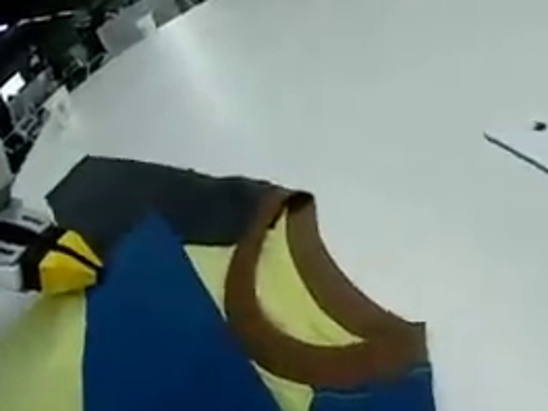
(1) How far back from the lens is the surface at (258, 397)? In inches, please.
Solution: Roughly 6.7 inches from the viewpoint.
(2) camera to the surface at (297, 106) distance pls
In inches, please.
Solution: Depth: 14.7 inches.
(3) Distance from camera to the surface at (505, 127): does it exceed 5.7 inches? Answer yes or no.
Solution: yes
(4) distance from the surface at (505, 127) to the surface at (297, 106)? In inches, please.
Solution: I'd say 7.3 inches.
(5) From this vantage point, how far off is the surface at (420, 366)? In inches, please.
Solution: It's 5.7 inches away.
(6) which one closer to camera, the surface at (322, 364) or the surface at (490, 187)?
Solution: Looks like the surface at (322, 364).
(7) From where this photo was taken, how far away is the surface at (250, 250)? In inches, please.
Solution: Around 9.6 inches.
